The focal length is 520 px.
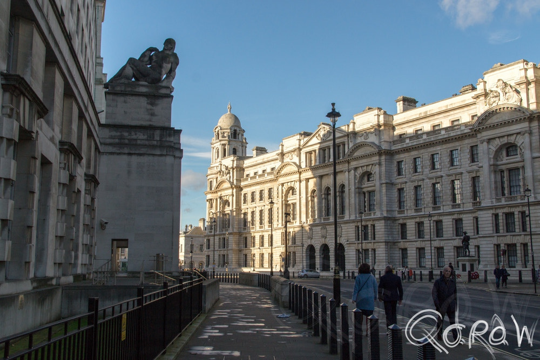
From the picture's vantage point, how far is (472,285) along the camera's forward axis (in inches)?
1647

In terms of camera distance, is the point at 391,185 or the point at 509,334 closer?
the point at 509,334

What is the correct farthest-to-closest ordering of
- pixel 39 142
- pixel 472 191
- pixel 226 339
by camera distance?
pixel 472 191 > pixel 39 142 > pixel 226 339

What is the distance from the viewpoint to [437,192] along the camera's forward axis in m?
60.6

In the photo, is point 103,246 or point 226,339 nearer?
point 226,339

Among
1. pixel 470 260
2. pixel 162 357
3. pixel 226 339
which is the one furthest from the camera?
pixel 470 260

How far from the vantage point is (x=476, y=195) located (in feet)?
184

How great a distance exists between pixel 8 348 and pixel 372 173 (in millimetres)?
66133

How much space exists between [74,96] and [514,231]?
43044 millimetres

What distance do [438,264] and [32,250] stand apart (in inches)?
2067

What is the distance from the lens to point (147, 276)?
26.4 metres

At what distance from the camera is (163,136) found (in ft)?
94.5

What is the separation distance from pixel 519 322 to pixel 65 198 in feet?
50.3

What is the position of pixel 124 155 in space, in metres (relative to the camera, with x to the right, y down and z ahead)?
(-7.97, -1.32, 28.27)

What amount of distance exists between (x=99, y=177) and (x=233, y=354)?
2009 centimetres

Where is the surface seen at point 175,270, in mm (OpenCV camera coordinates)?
(-5117, 4854, 27875)

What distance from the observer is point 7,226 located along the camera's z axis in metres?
11.8

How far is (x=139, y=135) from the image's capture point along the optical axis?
28.5 m

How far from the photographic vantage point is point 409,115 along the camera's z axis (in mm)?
66188

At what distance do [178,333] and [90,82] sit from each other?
1038 inches

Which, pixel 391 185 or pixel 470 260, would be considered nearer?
pixel 470 260

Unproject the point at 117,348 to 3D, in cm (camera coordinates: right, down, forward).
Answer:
(-191, 212, 649)

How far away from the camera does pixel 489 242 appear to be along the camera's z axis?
167ft
